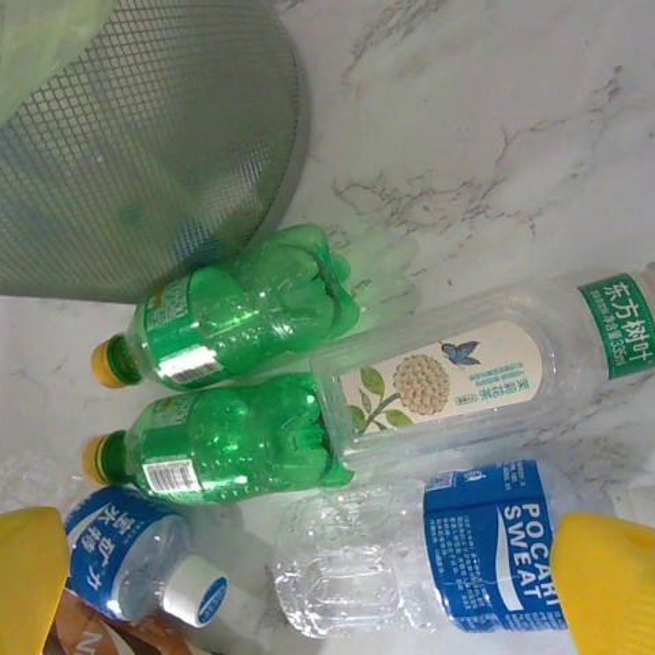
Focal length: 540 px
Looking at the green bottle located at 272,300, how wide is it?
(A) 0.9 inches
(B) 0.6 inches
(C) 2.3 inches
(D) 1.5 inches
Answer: C
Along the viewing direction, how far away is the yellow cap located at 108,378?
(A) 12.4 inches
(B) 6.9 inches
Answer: A
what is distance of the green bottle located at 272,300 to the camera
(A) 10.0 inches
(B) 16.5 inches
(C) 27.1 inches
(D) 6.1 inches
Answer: A
